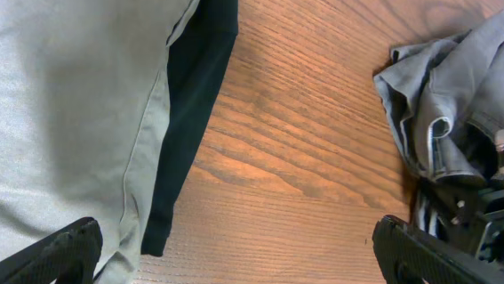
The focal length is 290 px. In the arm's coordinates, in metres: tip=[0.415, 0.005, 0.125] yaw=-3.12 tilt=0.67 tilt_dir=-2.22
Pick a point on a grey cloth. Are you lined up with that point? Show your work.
Grey cloth: pixel (448, 87)
Going straight down, the gripper lands at: (160, 183)
Offset right in the image ≈ 0.303 m
Offset up in the image ≈ 0.093 m
Image right, in the arm's axes = (cos(yaw), sin(yaw)) = (cos(-3.12), sin(-3.12)) = (-1.000, -0.022)
Image up, in the arm's axes = (-sin(yaw), cos(yaw)) = (0.022, -1.000)
Move = offset right · image right + offset up · image up = 0.303 · (-1.000, -0.022) + 0.093 · (0.022, -1.000) = (-0.301, -0.100) m
Target = tip + move = (0.415, 0.005) + (-0.301, -0.100) = (0.114, -0.095) m
Length of the move = √((-0.301)² + (-0.100)²) = 0.317 m
Lined up (within 0.02 m)? 0.317 ≥ 0.02, so no
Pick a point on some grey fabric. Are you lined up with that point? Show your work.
Grey fabric: pixel (61, 30)
Going straight down, the gripper lands at: (160, 183)
Offset right in the image ≈ -0.063 m
Offset up in the image ≈ 0.093 m
Image right, in the arm's axes = (cos(yaw), sin(yaw)) = (cos(-3.12), sin(-3.12)) = (-1.000, -0.022)
Image up, in the arm's axes = (-sin(yaw), cos(yaw)) = (0.022, -1.000)
Move = offset right · image right + offset up · image up = -0.063 · (-1.000, -0.022) + 0.093 · (0.022, -1.000) = (0.065, -0.092) m
Target = tip + move = (0.415, 0.005) + (0.065, -0.092) = (0.480, -0.087) m
Length of the move = √(0.065² + (-0.092)²) = 0.113 m
Lined up (within 0.02 m)? 0.113 ≥ 0.02, so no
